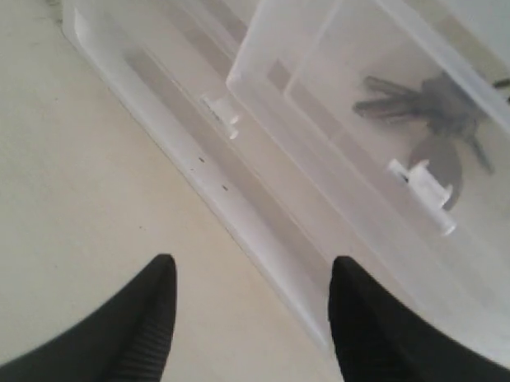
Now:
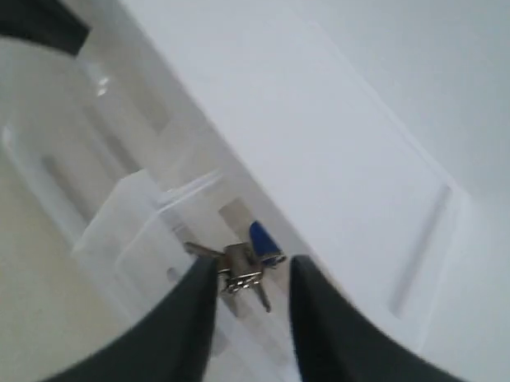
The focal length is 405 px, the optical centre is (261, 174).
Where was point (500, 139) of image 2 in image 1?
out of view
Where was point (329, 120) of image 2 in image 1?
out of view
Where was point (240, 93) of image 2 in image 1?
out of view
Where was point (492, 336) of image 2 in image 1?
out of view
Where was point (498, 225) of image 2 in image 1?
out of view
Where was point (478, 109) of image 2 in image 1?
out of view
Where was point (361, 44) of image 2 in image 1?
out of view
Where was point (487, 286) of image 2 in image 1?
out of view
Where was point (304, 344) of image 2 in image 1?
on the gripper
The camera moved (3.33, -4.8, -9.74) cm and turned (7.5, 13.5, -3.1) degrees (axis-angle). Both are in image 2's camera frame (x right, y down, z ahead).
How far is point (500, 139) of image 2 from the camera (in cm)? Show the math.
In image 1: out of view, so can't triangulate
Depth ≈ 36.4 cm
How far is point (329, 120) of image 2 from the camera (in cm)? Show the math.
In image 1: out of view, so can't triangulate
Depth ≈ 32.5 cm
